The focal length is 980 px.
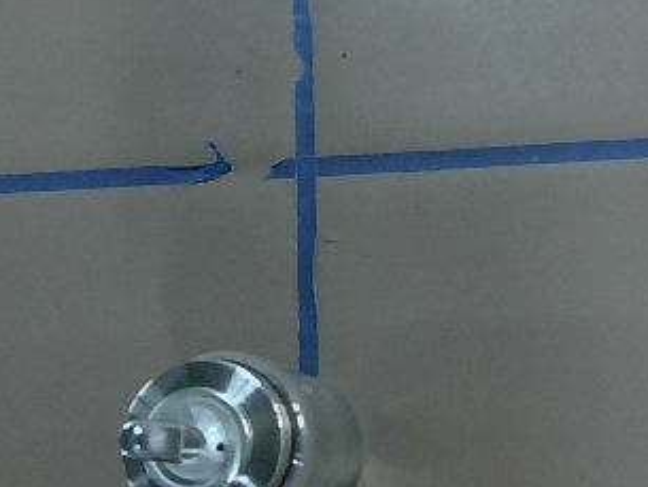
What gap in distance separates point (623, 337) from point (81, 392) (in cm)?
25.9

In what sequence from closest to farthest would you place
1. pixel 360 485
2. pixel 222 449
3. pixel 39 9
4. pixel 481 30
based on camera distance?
1. pixel 222 449
2. pixel 360 485
3. pixel 481 30
4. pixel 39 9

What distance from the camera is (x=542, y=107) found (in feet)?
1.56

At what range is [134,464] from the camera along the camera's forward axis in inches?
11.95

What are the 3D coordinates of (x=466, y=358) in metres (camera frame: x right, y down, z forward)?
(0.067, 0.054, 0.460)

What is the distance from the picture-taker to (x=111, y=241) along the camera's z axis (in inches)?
19.48

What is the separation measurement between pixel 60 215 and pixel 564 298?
0.825 feet

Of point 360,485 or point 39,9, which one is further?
point 39,9

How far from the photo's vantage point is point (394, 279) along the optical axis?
47.2 centimetres

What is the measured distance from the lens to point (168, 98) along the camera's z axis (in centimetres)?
50.5

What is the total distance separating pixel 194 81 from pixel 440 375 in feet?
0.63

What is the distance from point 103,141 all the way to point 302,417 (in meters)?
0.23

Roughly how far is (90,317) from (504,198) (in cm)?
21.0

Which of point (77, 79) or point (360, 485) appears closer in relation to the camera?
point (360, 485)

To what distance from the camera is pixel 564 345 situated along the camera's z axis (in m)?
0.46

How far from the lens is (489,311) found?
1.517 ft

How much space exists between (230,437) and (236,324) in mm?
177

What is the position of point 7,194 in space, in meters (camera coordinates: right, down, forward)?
(-0.159, -0.025, 0.507)

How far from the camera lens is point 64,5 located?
522 millimetres

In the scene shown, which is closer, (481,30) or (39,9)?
(481,30)

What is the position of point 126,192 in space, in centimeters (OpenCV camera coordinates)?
(-9.8, -2.6, 49.9)

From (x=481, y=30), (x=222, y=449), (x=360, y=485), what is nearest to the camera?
(x=222, y=449)

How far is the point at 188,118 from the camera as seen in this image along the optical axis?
0.50 meters
